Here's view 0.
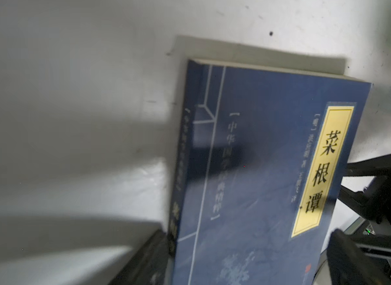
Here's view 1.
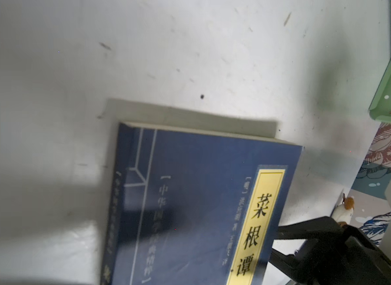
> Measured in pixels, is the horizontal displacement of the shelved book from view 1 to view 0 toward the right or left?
Right.
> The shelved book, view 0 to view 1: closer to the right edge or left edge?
Left edge.
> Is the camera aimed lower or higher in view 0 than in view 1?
Lower.
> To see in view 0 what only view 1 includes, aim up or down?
Up.
